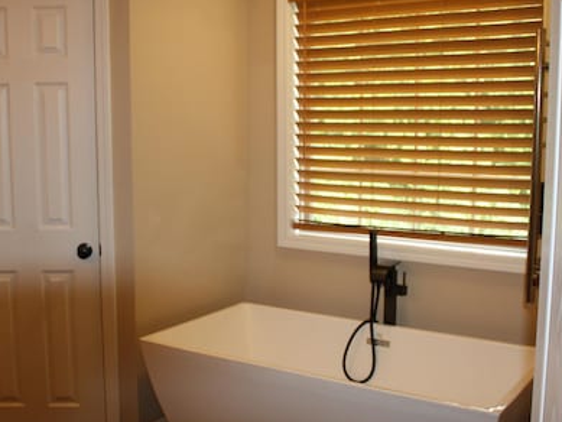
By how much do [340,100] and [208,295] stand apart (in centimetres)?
121

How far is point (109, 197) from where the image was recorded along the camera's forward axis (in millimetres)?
3450

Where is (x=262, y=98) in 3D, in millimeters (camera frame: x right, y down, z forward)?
(-103, -602, 4095)

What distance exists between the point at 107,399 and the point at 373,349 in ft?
4.23

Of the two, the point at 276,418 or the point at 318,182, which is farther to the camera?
the point at 318,182

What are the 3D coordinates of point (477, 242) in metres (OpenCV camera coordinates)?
(0.89, 0.14, 3.51)

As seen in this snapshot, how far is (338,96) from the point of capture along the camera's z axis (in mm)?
3839

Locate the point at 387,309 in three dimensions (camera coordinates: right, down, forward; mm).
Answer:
(512, 477, 3664)

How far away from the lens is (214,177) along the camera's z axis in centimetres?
394

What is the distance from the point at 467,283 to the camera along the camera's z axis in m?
3.53

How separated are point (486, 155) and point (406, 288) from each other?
724 mm

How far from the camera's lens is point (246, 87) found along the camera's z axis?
13.5ft

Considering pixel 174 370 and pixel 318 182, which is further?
pixel 318 182

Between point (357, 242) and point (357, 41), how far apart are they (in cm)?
99

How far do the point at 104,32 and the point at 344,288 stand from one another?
1713 millimetres

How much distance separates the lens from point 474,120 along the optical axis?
347 centimetres

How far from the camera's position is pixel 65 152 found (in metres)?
3.43

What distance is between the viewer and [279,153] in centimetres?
404

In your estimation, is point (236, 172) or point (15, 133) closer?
point (15, 133)

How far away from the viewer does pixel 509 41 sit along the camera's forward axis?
3367 millimetres

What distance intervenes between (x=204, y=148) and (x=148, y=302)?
0.84m
